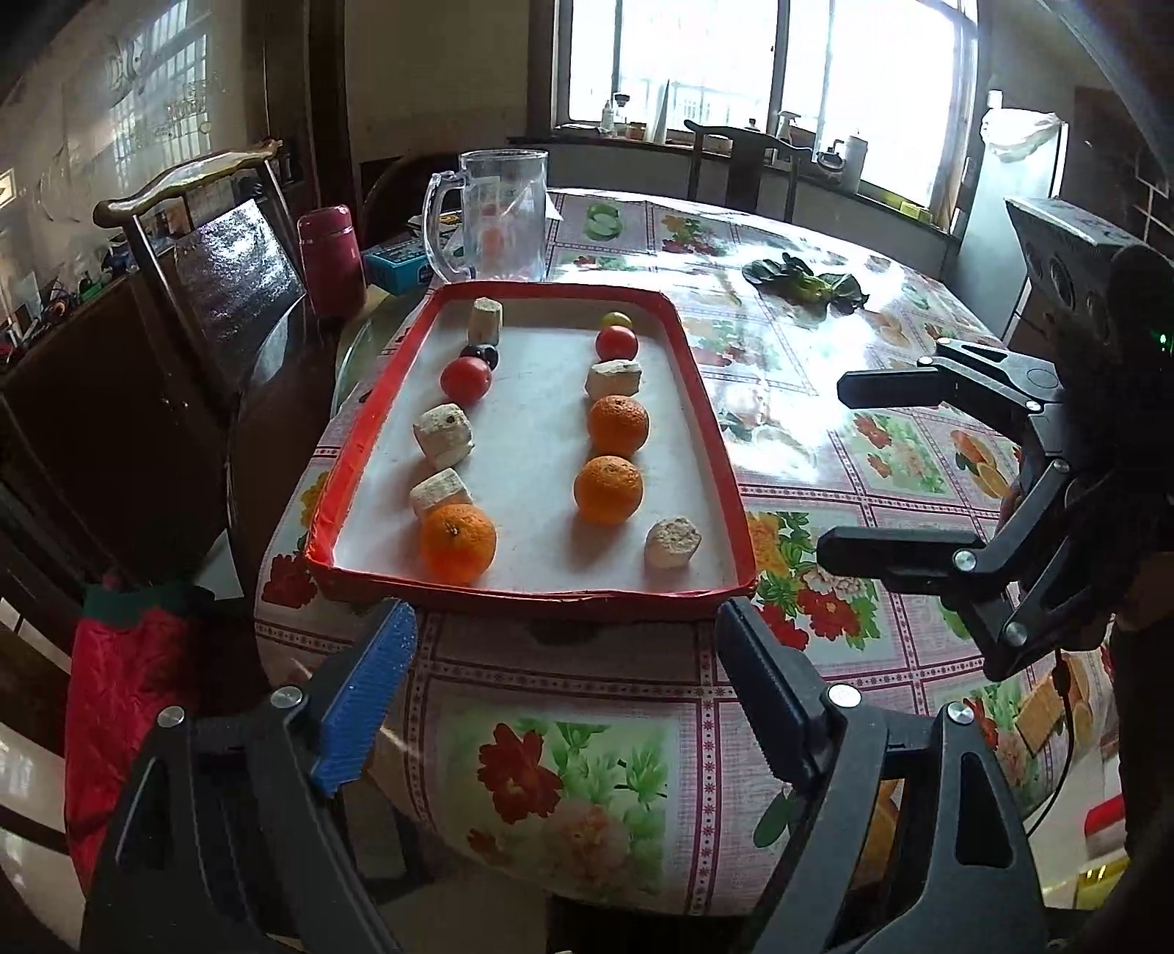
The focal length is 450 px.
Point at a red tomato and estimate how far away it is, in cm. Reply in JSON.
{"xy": [467, 379], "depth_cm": 28.4}
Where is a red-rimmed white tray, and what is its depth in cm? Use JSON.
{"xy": [556, 564], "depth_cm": 21.6}
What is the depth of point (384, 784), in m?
0.16
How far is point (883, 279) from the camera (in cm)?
52.2
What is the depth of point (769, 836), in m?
0.13
